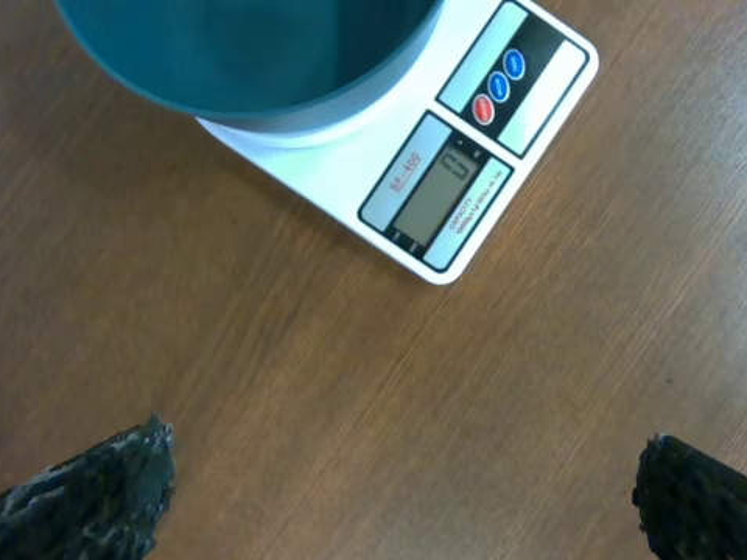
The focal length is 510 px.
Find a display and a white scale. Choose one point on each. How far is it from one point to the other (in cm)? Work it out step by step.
Display: at (452, 171), depth ≈ 26.5 cm
White scale: at (414, 171), depth ≈ 26.4 cm
Difference in the image plane ≈ 2.0 cm
Depth difference = 26.5 - 26.4 = 0.1 cm
Total distance = √(difference in the image plane² + depth difference²) = √(2.0² + 0.1²) = 2.0 cm
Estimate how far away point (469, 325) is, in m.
0.277
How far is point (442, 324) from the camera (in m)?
0.278
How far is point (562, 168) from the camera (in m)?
0.279
